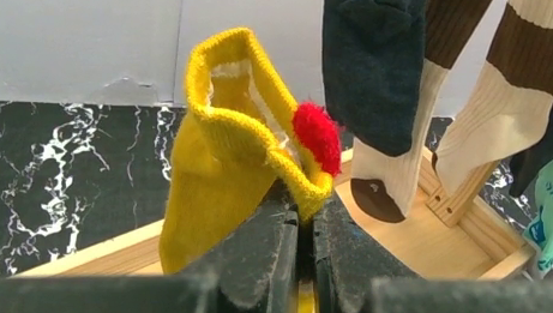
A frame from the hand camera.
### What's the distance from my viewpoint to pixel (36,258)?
541 mm

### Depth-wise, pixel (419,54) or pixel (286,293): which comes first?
Pixel (286,293)

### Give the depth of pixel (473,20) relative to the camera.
347 mm

